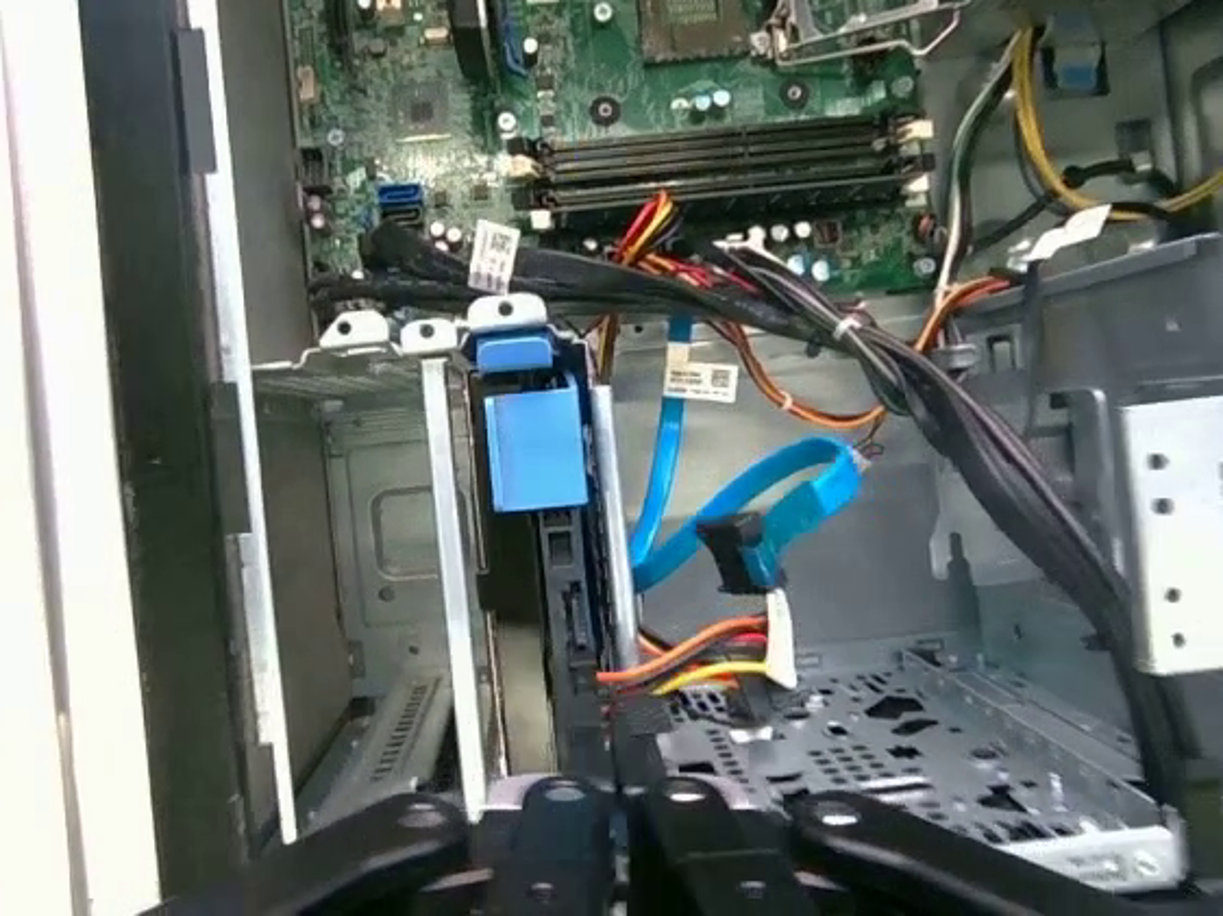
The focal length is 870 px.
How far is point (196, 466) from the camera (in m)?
0.175
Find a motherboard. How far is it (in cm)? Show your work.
Pixel: (536, 51)
Opposite edges: (294, 81), (915, 81)
Span in the image = 915 - 294 = 621 px
Real span ~ 24.2 cm
Distance = focal length * real span / span in the image = 870 * 24.2 / 621 = 33.9 cm
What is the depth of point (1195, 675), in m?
0.212
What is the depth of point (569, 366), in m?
0.201
